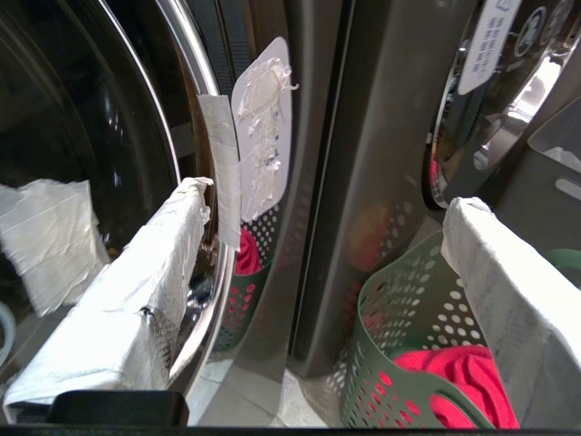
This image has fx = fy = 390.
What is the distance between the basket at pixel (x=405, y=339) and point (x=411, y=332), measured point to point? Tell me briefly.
Around 1.9 cm.
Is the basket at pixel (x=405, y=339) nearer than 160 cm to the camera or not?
yes
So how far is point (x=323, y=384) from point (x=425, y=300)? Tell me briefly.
approx 20.9 cm
